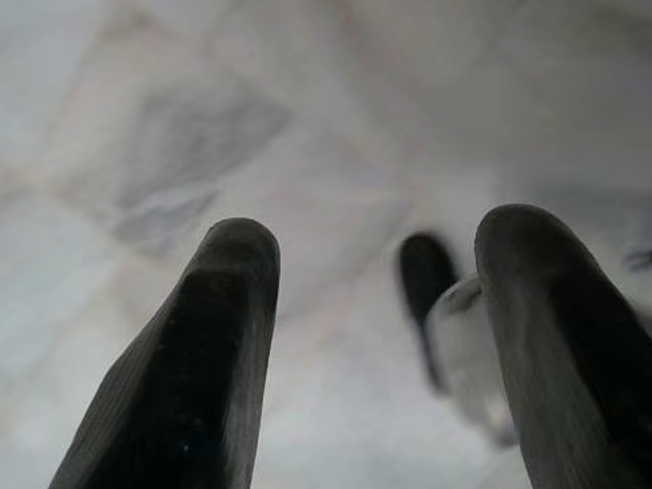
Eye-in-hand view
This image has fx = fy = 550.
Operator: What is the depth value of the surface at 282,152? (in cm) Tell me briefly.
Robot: In this image, the depth of the surface at 282,152 is roughly 65.1 centimeters.
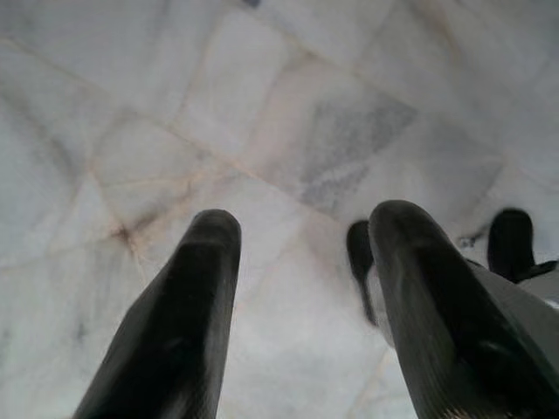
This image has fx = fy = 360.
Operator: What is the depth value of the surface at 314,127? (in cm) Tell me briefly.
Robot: In this image, the depth of the surface at 314,127 is roughly 65.7 centimeters.
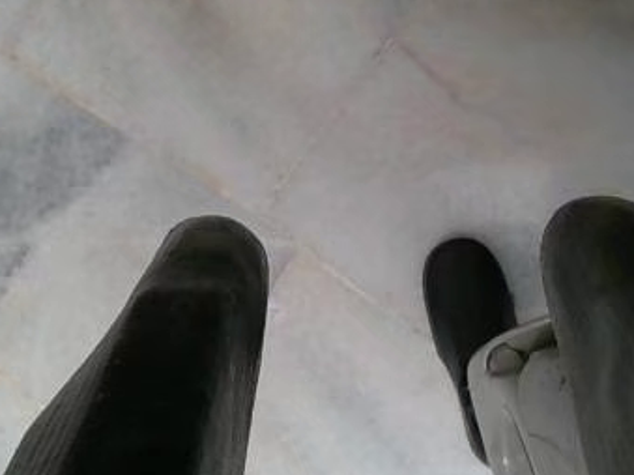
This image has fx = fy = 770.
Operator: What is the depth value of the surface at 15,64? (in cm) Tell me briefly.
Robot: In this image, the depth of the surface at 15,64 is roughly 69.1 centimeters.
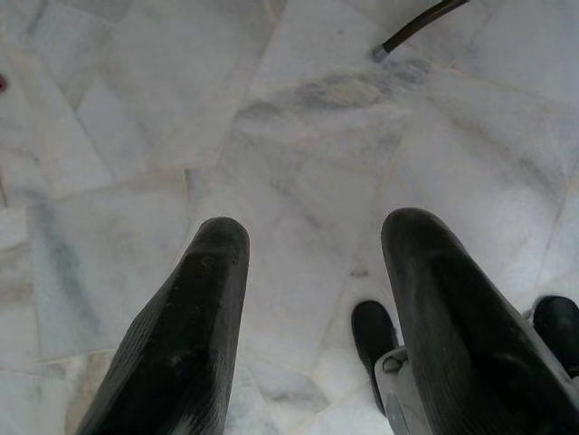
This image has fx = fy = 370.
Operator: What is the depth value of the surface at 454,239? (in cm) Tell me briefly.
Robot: In this image, the depth of the surface at 454,239 is roughly 8.6 centimeters.
